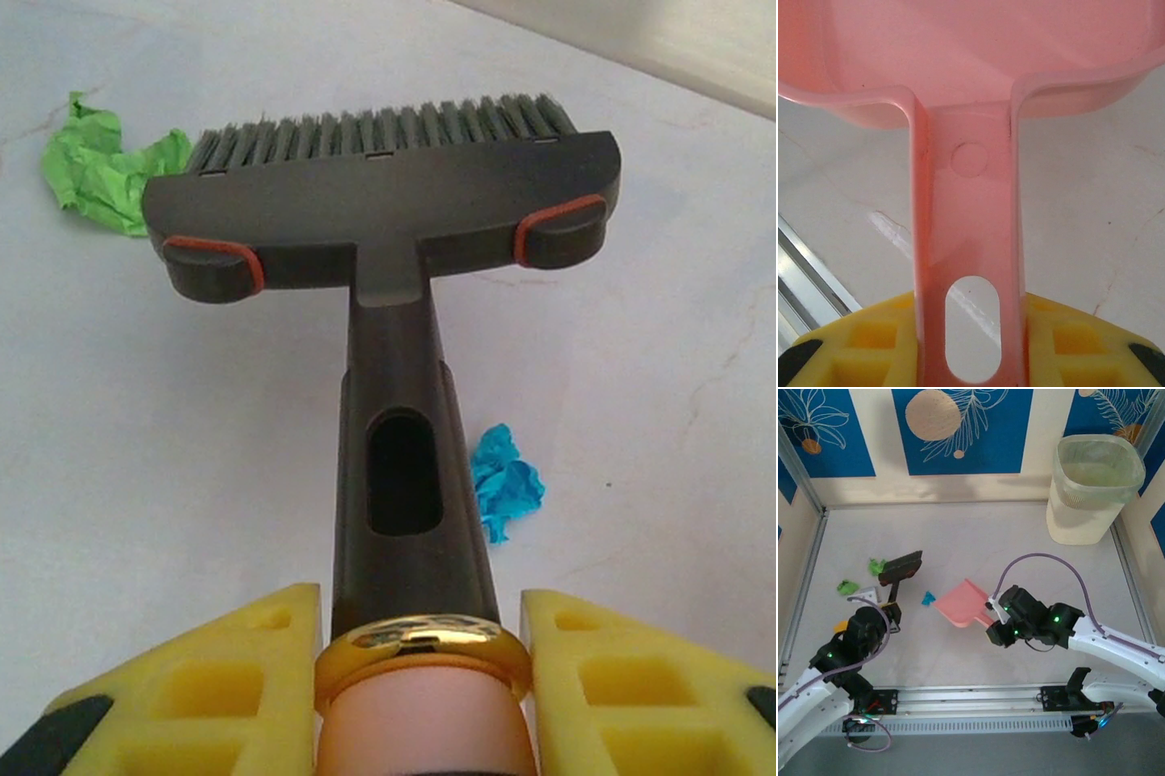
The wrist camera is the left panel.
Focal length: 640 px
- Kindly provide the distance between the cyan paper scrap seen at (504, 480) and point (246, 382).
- 11.8 centimeters
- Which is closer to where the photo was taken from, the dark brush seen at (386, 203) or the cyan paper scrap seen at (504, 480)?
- The dark brush
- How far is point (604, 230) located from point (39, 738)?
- 16.2 centimeters
